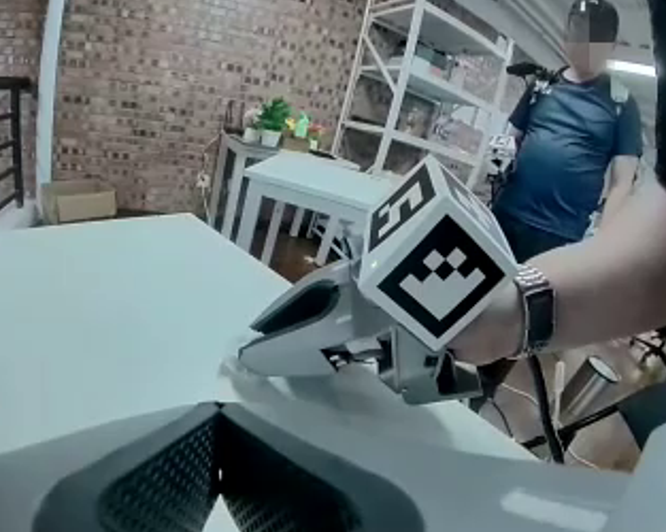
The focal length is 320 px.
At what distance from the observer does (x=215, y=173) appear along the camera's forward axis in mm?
2140

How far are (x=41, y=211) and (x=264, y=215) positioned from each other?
1.663 meters

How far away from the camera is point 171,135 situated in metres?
1.903

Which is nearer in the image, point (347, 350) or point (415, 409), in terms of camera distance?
point (347, 350)

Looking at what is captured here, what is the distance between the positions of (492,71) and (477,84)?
26.2 centimetres

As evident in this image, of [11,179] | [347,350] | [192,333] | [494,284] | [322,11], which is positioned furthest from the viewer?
[322,11]

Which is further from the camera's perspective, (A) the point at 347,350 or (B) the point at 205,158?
(B) the point at 205,158

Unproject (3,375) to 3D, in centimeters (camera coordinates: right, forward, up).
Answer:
(-22.1, 14.0, -8.3)

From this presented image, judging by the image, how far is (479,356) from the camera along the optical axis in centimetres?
21.9

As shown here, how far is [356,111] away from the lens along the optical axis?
2.507 metres

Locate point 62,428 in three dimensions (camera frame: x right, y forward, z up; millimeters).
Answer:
(-158, 140, -107)

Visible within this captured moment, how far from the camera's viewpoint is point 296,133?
1.904 metres

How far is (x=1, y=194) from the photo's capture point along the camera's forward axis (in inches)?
54.96

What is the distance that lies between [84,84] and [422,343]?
2.353 metres

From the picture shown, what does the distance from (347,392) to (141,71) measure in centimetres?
225.6

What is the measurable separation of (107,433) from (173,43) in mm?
2302

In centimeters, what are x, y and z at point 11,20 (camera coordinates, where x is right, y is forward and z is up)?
(-182.4, 99.6, 157.7)

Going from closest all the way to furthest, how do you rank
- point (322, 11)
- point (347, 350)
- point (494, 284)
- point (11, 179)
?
point (494, 284) → point (347, 350) → point (11, 179) → point (322, 11)

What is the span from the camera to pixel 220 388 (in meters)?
0.226

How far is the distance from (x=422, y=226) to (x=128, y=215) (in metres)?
2.388

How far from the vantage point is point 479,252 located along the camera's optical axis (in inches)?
6.39

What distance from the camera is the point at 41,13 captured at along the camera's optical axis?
1.093 m

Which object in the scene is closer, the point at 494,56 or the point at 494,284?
the point at 494,284
